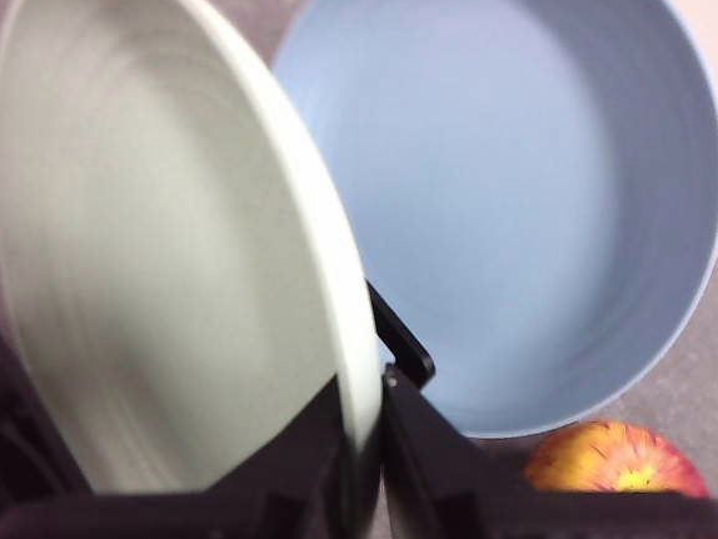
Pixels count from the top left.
### Relative to the camera, is the spot at pixel (64, 469) nearer than the spot at pixel (141, 538)? Answer yes or no.
no

### I'd like to know which is nearer the camera: the spot at pixel (65, 420) or the spot at pixel (472, 435).
the spot at pixel (472, 435)

### From where this photo was taken, how far away is the spot at pixel (638, 337)?
approx. 7.5 inches

### Next, the distance between the spot at pixel (64, 469) and the spot at pixel (583, 293).
approx. 7.5 inches

### What distance separates the spot at pixel (599, 184) from the camera?
approx. 7.8 inches

### Straight-line distance, the spot at pixel (599, 184) to the spot at pixel (472, 435)?
approx. 4.7 inches

### Work out how far the spot at pixel (583, 293) is from the camera's viewpoint.
approx. 8.1 inches

